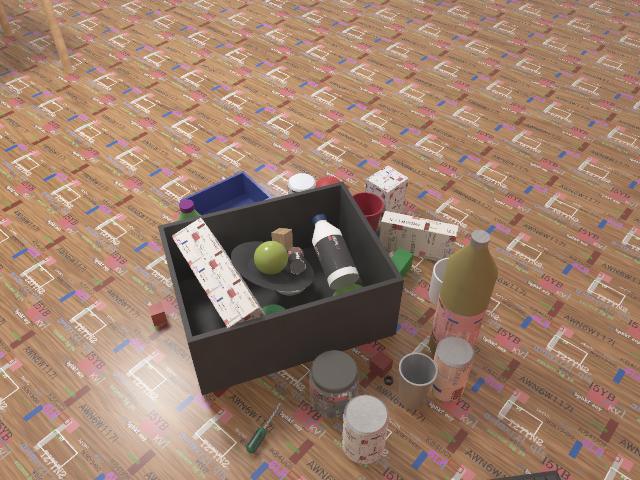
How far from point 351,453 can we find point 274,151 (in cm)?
89.8

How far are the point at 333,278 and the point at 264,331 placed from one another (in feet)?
0.590

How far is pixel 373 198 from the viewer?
1.386 m

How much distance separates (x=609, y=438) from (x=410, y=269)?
0.507m

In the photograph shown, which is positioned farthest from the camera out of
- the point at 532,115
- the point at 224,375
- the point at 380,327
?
the point at 532,115

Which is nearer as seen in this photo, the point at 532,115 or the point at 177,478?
the point at 177,478

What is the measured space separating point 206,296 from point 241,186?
338 millimetres

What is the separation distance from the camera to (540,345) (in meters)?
1.196

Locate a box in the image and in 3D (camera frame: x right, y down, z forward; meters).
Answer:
(217,274), at (-0.181, 0.061, 1.056)

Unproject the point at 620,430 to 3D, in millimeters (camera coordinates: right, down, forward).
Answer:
(538, 341, 1068)

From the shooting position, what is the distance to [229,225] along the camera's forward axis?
1.249 meters

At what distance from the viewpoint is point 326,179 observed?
144.9 centimetres

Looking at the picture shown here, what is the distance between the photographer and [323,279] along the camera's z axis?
1.315 m

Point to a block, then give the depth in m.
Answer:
(380,364), 1.128 m

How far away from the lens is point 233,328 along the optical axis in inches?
40.04

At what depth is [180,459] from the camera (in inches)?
40.57

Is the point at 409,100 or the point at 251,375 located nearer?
the point at 251,375

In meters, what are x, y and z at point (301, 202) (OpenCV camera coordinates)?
(-0.040, -0.080, 1.277)

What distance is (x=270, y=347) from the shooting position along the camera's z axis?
1.090 meters
